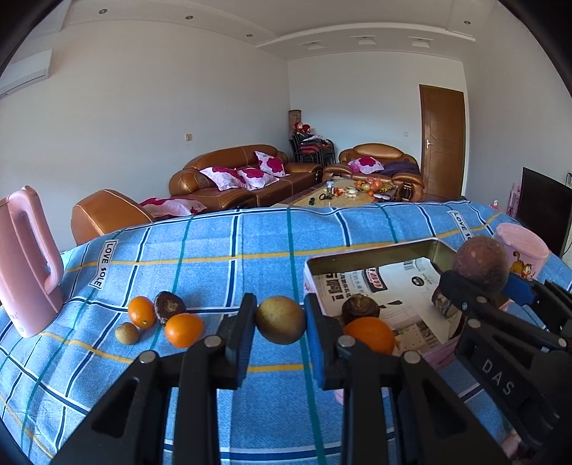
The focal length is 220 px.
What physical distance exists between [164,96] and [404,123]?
3.788m

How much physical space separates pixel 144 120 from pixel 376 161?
318.4cm

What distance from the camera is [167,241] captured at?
30.3 centimetres

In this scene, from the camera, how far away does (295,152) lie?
3699mm

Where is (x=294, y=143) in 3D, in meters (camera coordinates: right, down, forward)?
(0.271, -1.836, 3.674)

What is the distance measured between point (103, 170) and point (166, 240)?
206.6 centimetres

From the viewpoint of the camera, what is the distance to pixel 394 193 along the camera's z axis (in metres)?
1.779

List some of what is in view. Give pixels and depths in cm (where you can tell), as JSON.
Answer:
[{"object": "blue checked cloth", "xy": [250, 244], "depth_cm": 29.7}, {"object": "small yellow-brown round fruit", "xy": [281, 321], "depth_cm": 10.0}, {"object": "tall pink kettle", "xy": [24, 260]}, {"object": "dark brown knobbly fruit", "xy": [360, 308], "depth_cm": 18.9}]

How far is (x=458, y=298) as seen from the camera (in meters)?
0.096

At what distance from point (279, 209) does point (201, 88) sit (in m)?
2.896

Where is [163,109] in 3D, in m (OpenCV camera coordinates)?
(-1.318, -1.526, 1.866)

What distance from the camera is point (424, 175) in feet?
10.671

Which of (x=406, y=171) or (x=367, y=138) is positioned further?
(x=367, y=138)

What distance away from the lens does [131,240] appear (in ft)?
0.999

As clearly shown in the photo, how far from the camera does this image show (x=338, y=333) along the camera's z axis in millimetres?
85

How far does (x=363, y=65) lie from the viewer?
9.289ft

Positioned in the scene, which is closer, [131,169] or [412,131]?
[131,169]

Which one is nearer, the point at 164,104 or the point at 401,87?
the point at 164,104
